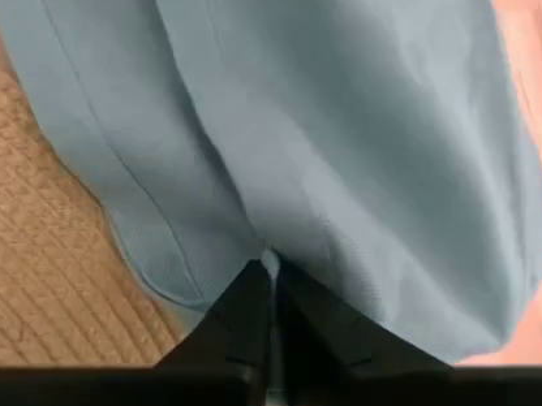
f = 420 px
Q1. The spot at (332, 335) is how far from the camera, in inches? Tell me briefly.
A1. The spot at (332, 335) sits about 2.7 inches away.

Q2. I'd like the distance from the camera to the spot at (342, 83). [inches] Tell me briefly.
A2. I'd estimate 4.9 inches.

Q3. Which one is farther, camera-wise: the spot at (312, 290) or the spot at (121, 81)? Tell me briefly.
A3. The spot at (121, 81), I'd say.

Q4. Compute the depth of the spot at (480, 268) in camera coordinates. [inches] Tell me briefly.
A4. Looks like 5.4 inches.

Q5. distance camera the spot at (1, 18)
[inches] Tell me briefly.
A5. The camera is 4.3 inches from the spot at (1, 18).

Q6. What depth would a depth sensor at the camera report for the spot at (302, 158), in inches? Tell me briefly.
A6. Roughly 4.7 inches.

Q7. How far is it from the spot at (480, 268) over to the spot at (121, 81), in inches? Tell me briefly.
A7. I get 4.8 inches.

